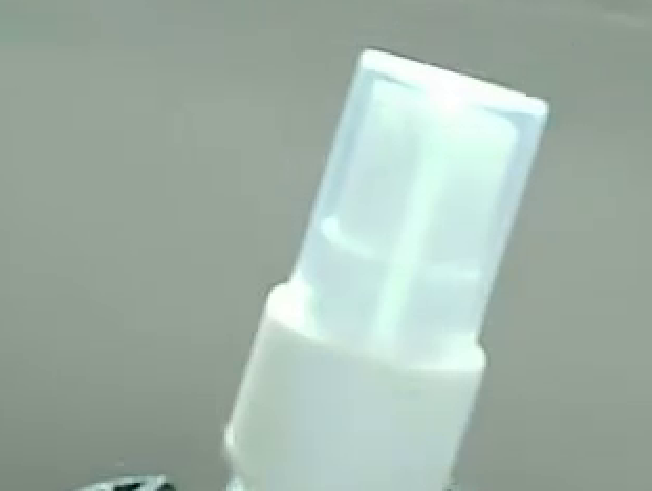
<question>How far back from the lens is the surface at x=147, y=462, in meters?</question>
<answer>0.379 m</answer>
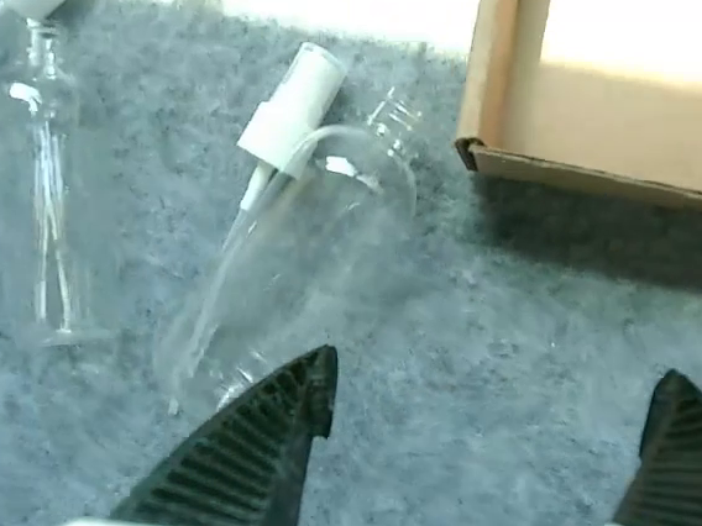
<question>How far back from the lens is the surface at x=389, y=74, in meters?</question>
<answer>0.189 m</answer>
